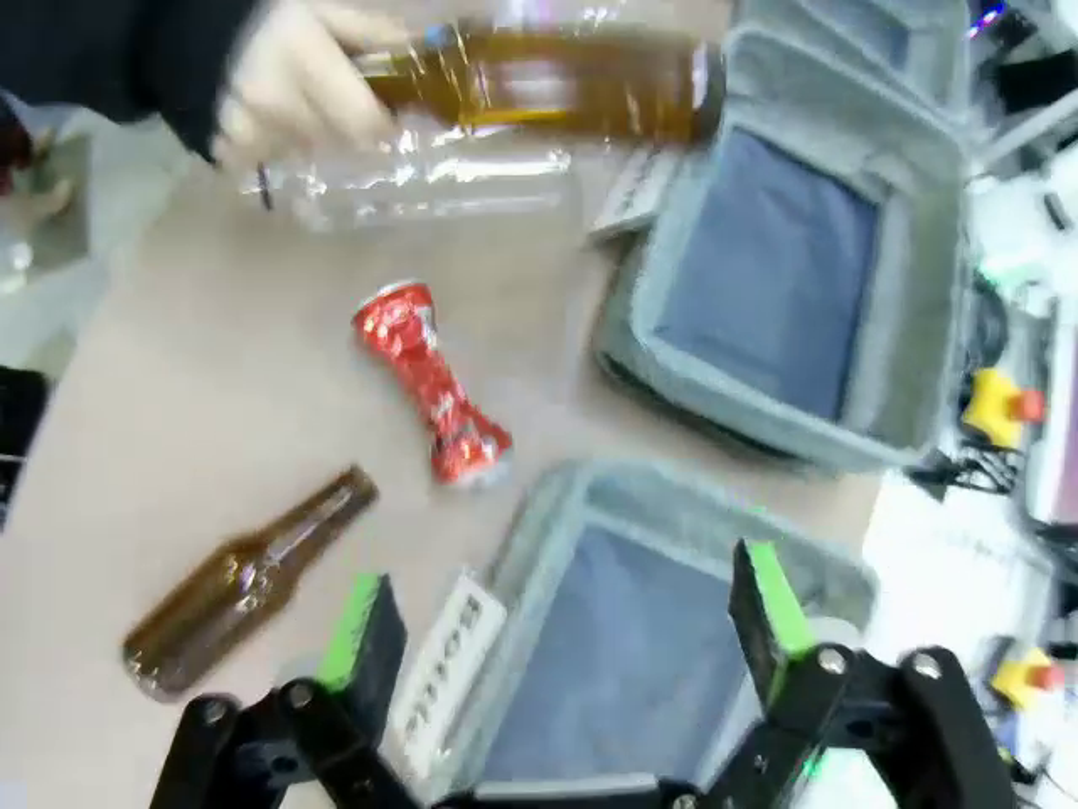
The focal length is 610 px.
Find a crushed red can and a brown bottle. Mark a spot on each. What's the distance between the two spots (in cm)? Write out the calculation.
Crushed red can: at (394, 321), depth ≈ 34.0 cm
Brown bottle: at (245, 582), depth ≈ 30.8 cm
Gap in the image plane ≈ 16.9 cm
Depth gap = 34.0 − 30.8 = 3.2 cm
Straight-line distance = √(gap in the image plane² + depth gap²) = √(16.9² + 3.2²) = 17.2 cm
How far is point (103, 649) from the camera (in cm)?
31.7
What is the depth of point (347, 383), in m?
0.377
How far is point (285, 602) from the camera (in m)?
0.330
